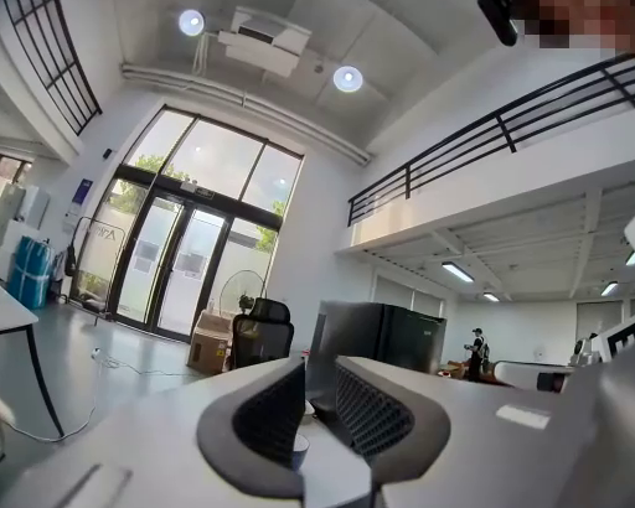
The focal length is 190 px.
the point at 241,275 depth (from camera) (m): 3.1
closest between the point at 292,289 and the point at 480,164: point at 480,164
depth reading for the point at 356,93 (m): 3.5
